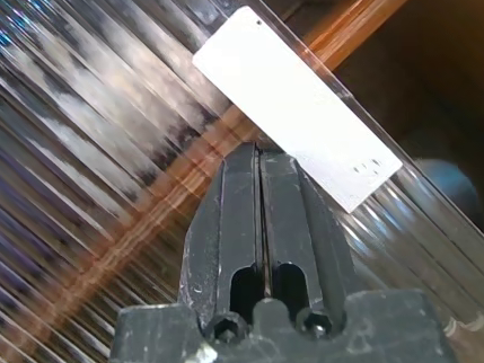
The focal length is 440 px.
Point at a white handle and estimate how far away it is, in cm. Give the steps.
Pixel: (295, 106)
Edges: (269, 138), (324, 83)
Apparent size = √((324 − 269)² + (138 − 83)²) = 78 px
Actual size ≈ 1.8 cm
Depth = focal length × actual size ÷ apparent size = 440 × 1.8 ÷ 78 = 10.2 cm
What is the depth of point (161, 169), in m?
0.126
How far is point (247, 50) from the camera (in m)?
0.099
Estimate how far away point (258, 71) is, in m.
0.100
